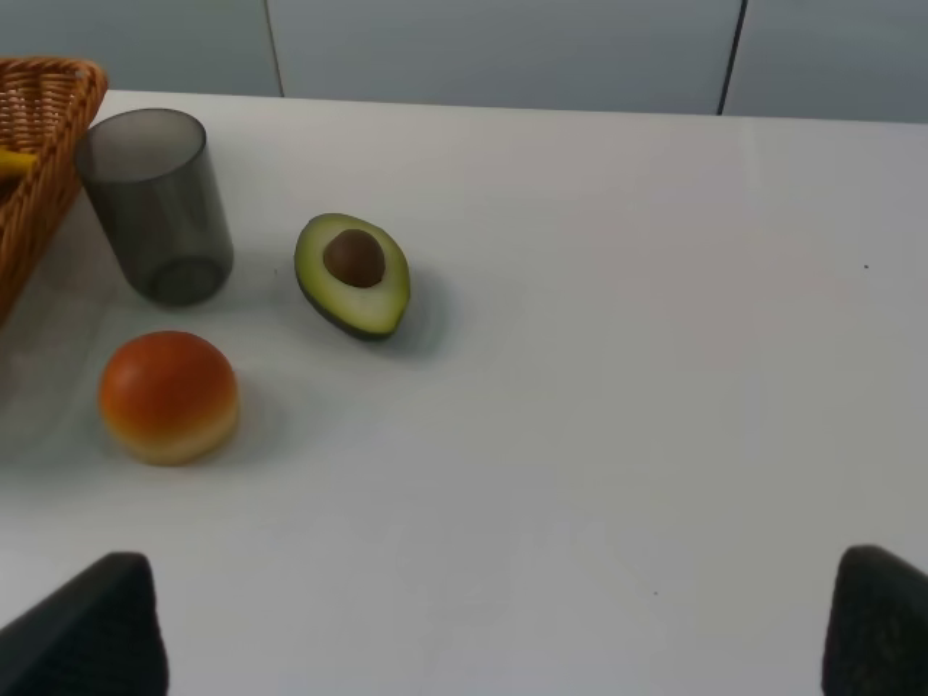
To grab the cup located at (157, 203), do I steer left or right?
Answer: left
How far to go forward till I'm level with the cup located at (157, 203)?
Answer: 10.1 in
